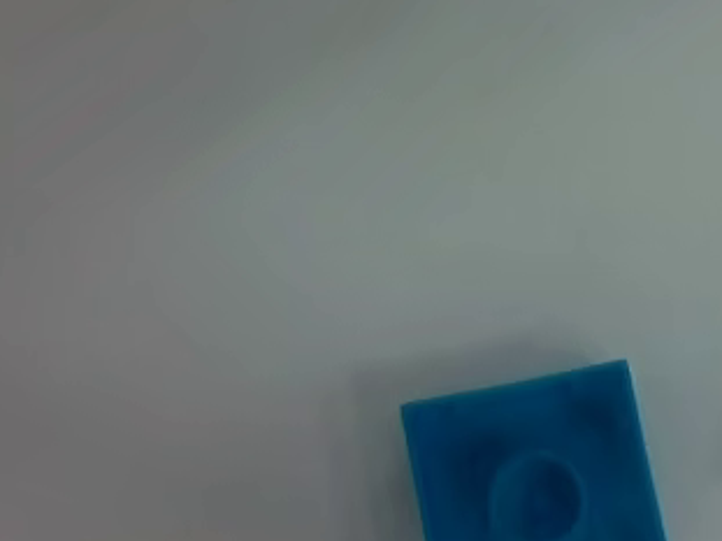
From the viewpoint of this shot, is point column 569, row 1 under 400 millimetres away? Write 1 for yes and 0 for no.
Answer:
1
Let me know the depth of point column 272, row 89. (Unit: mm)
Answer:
around 214 millimetres
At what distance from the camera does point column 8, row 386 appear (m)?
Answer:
around 0.217 metres
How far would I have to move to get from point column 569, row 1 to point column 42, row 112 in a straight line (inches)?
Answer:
around 3.3 inches
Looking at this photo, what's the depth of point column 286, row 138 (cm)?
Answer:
around 21.3 centimetres
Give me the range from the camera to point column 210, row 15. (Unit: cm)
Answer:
around 21.8 centimetres
